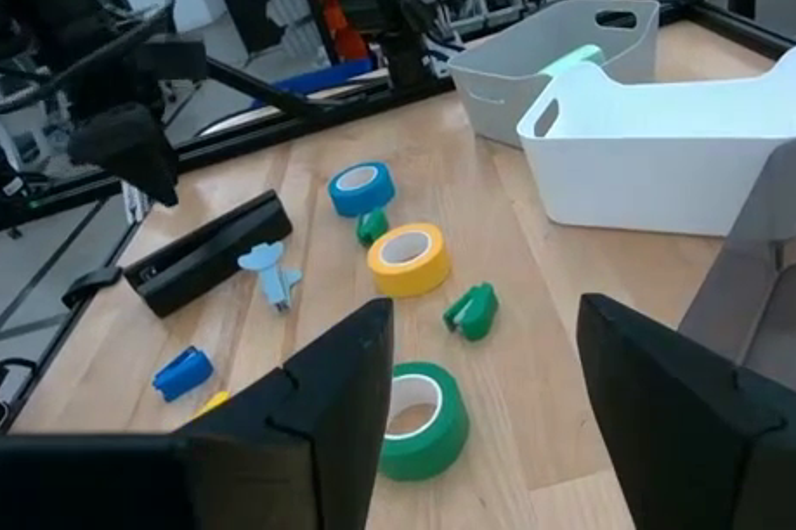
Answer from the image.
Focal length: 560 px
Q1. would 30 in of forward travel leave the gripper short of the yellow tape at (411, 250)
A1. No

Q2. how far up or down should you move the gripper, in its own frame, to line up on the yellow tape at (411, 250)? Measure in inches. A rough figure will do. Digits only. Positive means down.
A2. 5

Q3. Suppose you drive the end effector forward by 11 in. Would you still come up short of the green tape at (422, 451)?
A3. No

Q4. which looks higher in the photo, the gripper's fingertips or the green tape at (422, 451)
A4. The gripper's fingertips

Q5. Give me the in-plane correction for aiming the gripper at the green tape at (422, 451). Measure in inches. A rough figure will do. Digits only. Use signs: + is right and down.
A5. -1, 6

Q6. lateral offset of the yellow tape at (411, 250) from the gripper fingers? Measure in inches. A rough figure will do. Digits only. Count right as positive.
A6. -1

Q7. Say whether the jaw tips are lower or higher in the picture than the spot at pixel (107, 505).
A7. Higher

